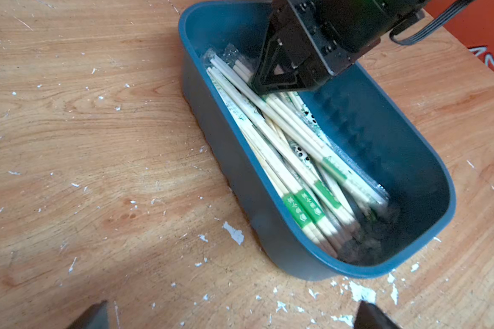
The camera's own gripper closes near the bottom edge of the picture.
Q1. How big is the gap between the gripper tips and the blue storage box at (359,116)?
A1. 24.4 cm

